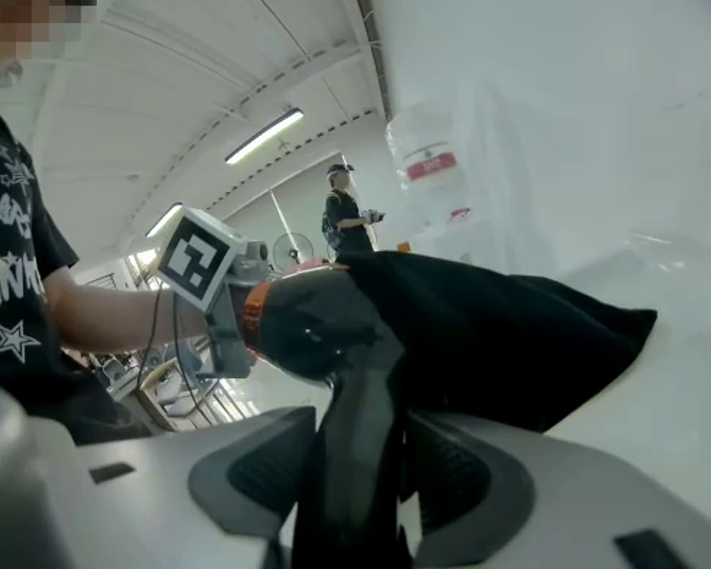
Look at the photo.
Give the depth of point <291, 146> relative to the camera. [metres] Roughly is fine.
3.7 m.
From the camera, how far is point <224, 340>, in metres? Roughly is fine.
0.2 m.
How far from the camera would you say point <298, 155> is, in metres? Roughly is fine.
3.9 m.
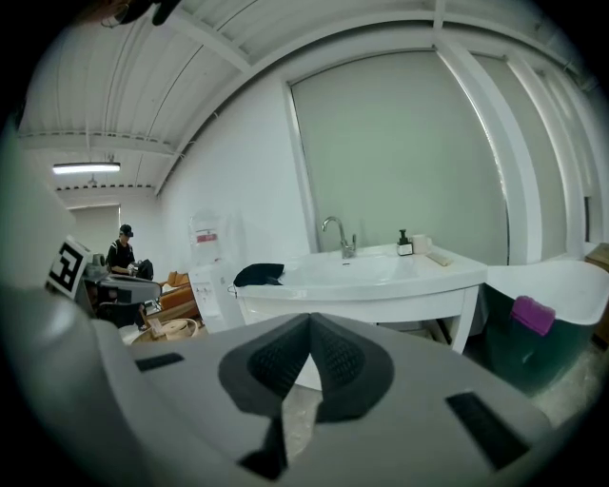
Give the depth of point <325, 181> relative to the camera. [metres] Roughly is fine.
1.0 m.
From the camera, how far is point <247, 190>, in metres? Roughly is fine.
1.2 m.
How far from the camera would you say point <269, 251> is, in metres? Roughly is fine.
1.2 m.
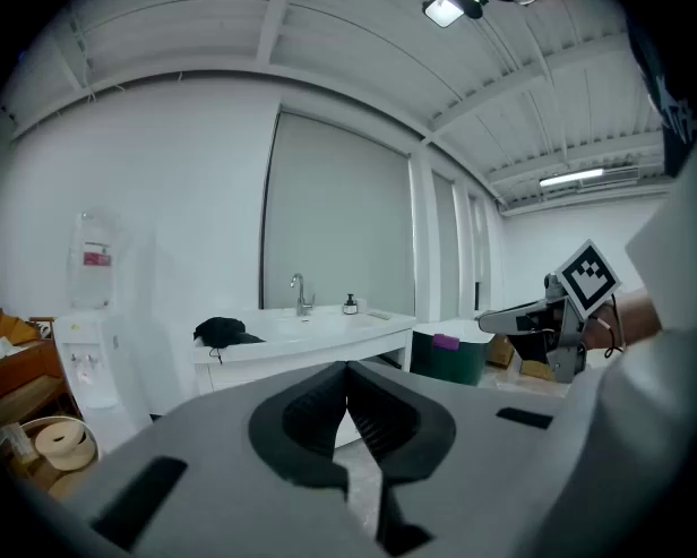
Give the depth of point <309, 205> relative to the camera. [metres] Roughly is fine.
1.3 m.
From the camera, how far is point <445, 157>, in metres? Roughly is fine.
2.0 m.
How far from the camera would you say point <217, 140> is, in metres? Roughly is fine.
0.8 m.
